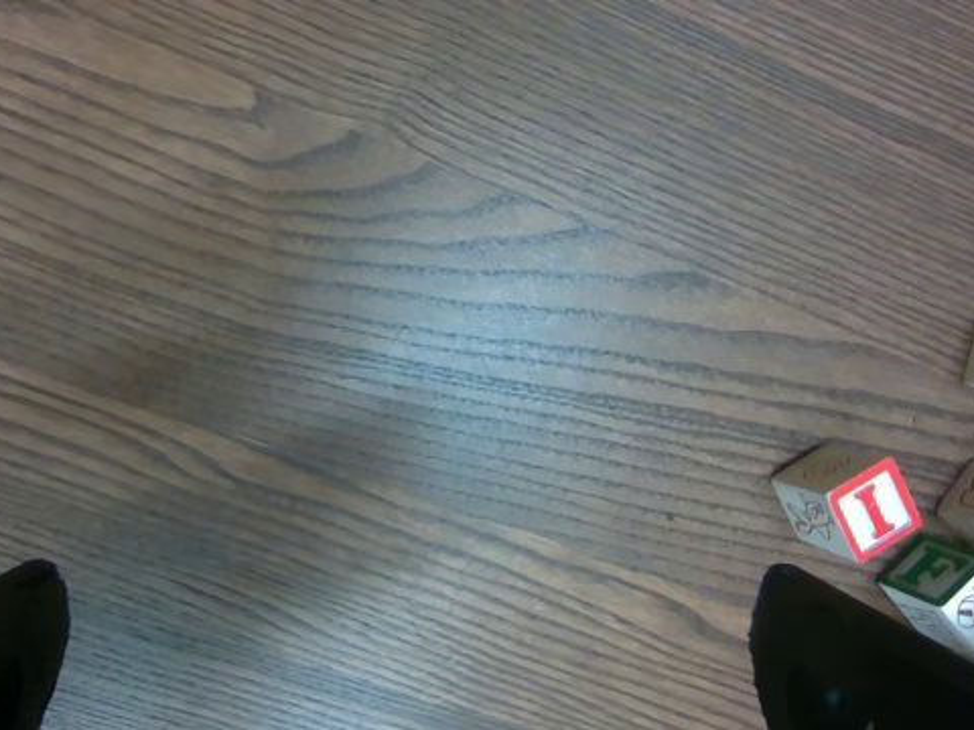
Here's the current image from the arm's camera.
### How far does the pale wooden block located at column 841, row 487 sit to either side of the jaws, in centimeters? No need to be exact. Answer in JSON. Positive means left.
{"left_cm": -16}

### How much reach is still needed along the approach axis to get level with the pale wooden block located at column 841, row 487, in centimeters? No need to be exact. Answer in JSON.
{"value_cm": 12}

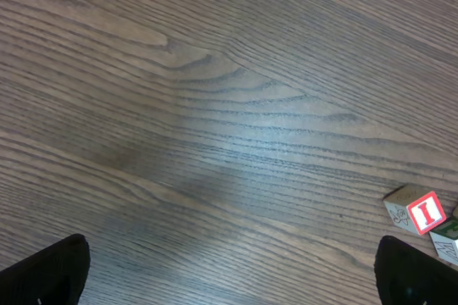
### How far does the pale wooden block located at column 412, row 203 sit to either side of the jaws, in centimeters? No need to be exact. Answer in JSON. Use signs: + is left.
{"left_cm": -16}

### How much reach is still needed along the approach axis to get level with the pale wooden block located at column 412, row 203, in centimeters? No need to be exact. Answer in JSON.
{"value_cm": 12}

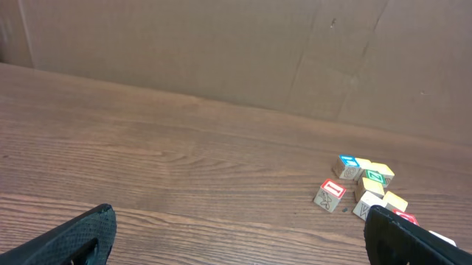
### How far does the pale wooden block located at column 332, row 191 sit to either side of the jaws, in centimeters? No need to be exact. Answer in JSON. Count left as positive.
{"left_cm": -14}

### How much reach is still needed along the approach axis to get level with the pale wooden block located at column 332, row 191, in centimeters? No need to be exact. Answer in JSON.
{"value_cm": 20}

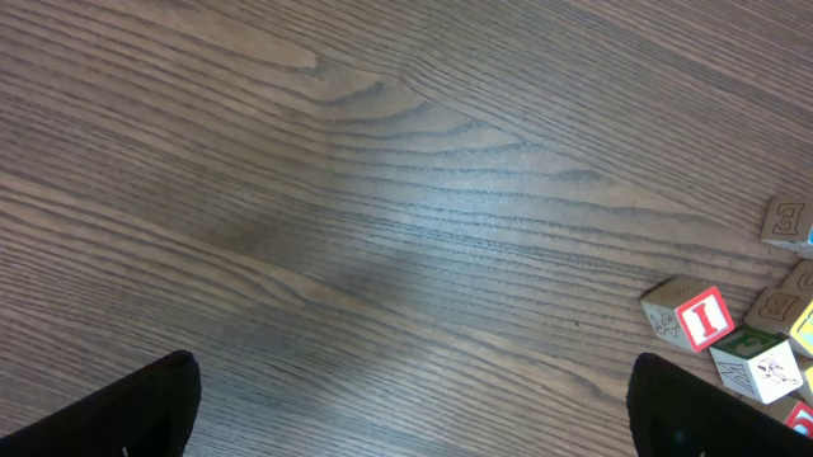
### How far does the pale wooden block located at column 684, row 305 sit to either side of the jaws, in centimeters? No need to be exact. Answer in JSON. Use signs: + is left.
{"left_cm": -16}

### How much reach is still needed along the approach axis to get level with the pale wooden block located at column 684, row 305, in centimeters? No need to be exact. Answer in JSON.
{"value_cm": 12}

